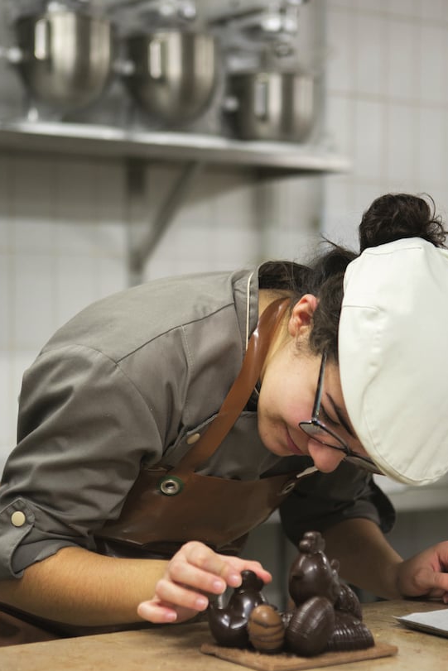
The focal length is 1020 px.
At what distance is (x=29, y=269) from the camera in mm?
2903

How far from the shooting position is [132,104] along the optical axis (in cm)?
278

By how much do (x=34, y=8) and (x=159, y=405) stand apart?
5.09 ft

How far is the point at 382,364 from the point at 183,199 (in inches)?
71.4

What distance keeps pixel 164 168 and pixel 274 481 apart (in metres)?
1.75

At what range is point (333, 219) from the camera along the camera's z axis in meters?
3.39

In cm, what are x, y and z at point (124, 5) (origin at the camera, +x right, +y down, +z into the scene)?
(-26, -85, 267)

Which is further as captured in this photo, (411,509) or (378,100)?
(378,100)

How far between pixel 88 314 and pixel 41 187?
1.61 m

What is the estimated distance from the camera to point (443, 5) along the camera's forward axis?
3.60 metres

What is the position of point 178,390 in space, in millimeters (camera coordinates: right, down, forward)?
(-59, 72, 1328)

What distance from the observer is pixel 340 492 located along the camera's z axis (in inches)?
65.3

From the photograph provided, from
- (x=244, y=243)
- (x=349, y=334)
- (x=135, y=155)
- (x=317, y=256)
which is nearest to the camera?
(x=349, y=334)

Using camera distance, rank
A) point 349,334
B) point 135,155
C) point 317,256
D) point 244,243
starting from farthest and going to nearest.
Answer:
point 244,243 → point 135,155 → point 317,256 → point 349,334

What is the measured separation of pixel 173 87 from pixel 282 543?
1227 mm

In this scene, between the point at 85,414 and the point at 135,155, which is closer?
the point at 85,414

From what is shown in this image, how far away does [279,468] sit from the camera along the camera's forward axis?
1526mm

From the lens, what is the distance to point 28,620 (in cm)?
145

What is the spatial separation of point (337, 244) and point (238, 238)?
1790mm

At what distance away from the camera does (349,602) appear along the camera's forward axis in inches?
47.5

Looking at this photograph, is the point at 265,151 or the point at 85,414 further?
the point at 265,151

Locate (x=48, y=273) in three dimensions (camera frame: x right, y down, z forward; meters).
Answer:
(-0.50, -0.18, 2.93)

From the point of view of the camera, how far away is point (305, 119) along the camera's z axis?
2.84 m
